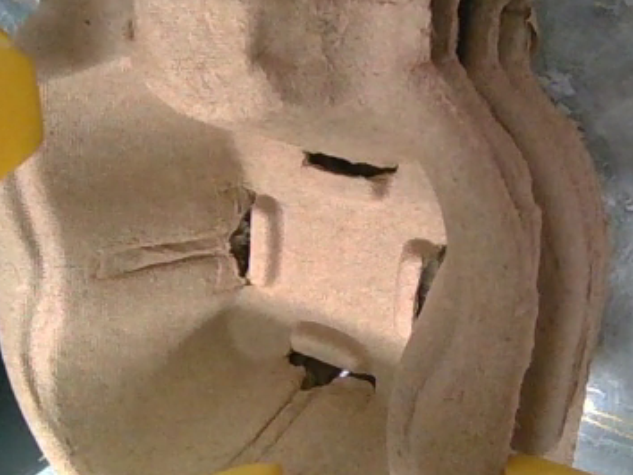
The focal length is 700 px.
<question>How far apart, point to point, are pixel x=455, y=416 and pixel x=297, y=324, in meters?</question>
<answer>~0.070 meters.</answer>
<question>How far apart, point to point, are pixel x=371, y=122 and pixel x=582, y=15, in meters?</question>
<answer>~0.065 meters.</answer>
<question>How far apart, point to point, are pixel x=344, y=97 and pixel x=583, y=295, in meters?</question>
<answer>~0.040 meters.</answer>
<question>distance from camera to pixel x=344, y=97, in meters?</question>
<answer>~0.089 meters.</answer>
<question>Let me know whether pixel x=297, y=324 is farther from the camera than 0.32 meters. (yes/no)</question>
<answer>No.</answer>
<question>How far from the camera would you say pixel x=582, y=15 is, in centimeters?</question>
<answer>~12.9 centimeters.</answer>
